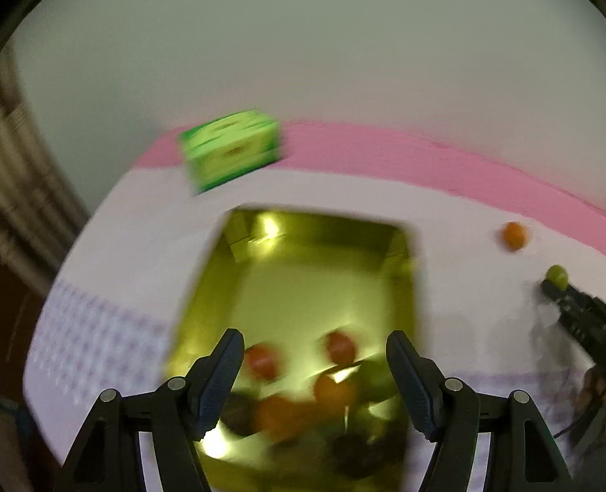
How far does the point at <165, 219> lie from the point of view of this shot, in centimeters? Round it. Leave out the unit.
30
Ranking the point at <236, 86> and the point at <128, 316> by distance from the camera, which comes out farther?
point at <236, 86>
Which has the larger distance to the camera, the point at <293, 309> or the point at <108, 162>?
point at <108, 162>
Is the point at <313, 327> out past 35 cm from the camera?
No.
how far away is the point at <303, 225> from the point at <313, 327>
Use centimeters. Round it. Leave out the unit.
9
